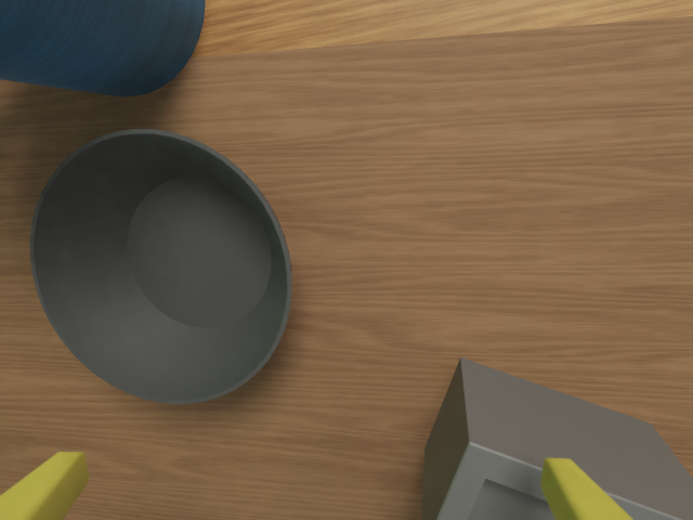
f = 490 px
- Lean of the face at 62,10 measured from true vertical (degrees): 0
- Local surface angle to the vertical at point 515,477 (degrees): 90
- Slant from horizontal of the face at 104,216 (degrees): 58
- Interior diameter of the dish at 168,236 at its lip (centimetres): 9
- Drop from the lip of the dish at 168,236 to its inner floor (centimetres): 3
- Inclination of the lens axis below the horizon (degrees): 73
